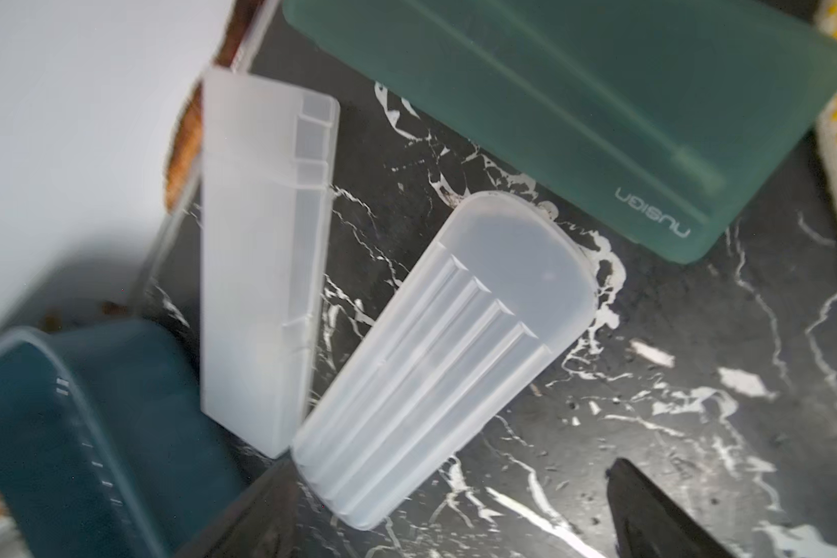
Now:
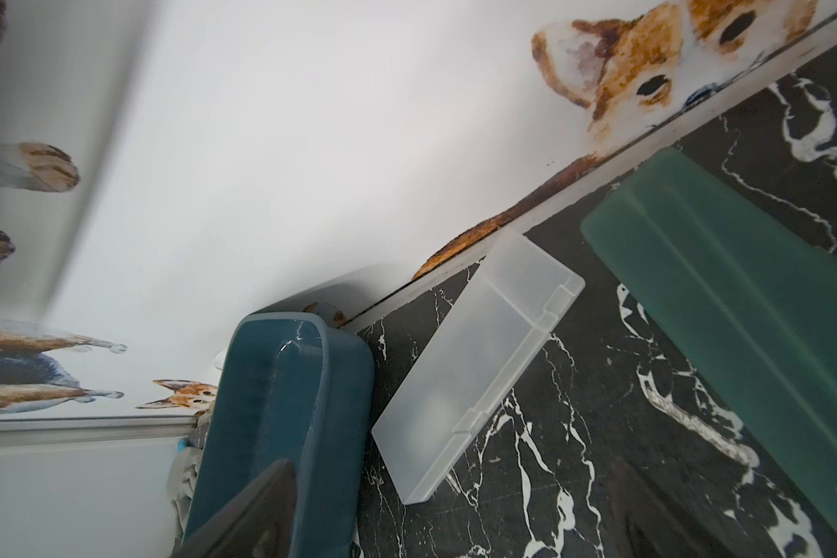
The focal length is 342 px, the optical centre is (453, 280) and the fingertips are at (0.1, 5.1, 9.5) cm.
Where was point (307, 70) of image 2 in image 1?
out of view
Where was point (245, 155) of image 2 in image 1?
out of view
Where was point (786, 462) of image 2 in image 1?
[572, 194]
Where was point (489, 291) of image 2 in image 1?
[234, 167]
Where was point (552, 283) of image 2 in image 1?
[289, 116]
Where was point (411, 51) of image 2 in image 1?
out of view
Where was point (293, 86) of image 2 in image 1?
out of view
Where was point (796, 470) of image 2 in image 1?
[582, 195]
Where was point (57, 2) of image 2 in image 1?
out of view
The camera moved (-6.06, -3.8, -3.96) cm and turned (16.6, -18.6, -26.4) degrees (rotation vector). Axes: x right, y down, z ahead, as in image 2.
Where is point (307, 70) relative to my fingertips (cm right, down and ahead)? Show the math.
Match in image 1: out of view, so can't triangulate
Depth ≈ 19.2 cm
Right of the camera ≈ -8.1 cm
Down from the camera ≈ -11.0 cm
From the fingertips = (right, down, depth) - fingertips = (-8.1, -11.0, 19.2) - (0.1, 5.1, 9.5) = (-8.2, -16.1, 9.7) cm
Is that point where the fingertips would close? no
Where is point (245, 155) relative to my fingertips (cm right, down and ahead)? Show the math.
Match in image 1: out of view, so can't triangulate
Depth ≈ 23.3 cm
Right of the camera ≈ -14.1 cm
Down from the camera ≈ -8.0 cm
From the fingertips = (right, down, depth) - fingertips = (-14.1, -8.0, 23.3) - (0.1, 5.1, 9.5) = (-14.2, -13.1, 13.8) cm
Is that point where the fingertips would close? no
